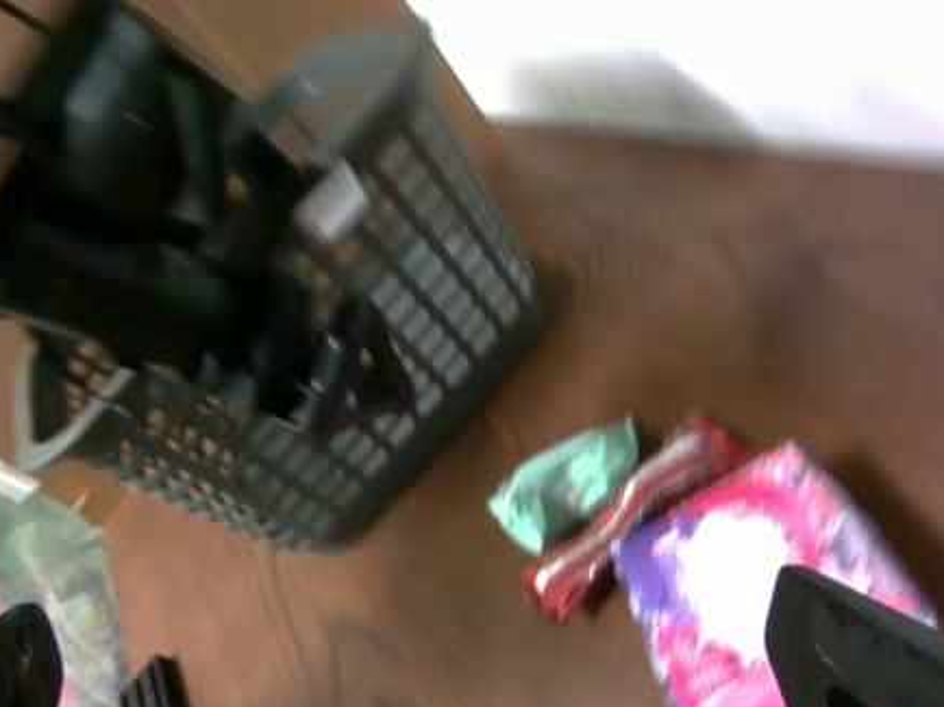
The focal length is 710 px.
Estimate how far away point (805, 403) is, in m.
0.46
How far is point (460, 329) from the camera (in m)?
0.60
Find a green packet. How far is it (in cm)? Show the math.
Location: (564, 481)
Opposite edges: (509, 536), (631, 421)
Apparent size = sqrt((631 - 509)^2 + (536 - 421)^2) = 168 px
Physical size ≈ 12.6 cm
Distance = focal length * physical size / apparent size = 710 * 12.6 / 168 = 53.2 cm
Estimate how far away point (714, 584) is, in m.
0.36
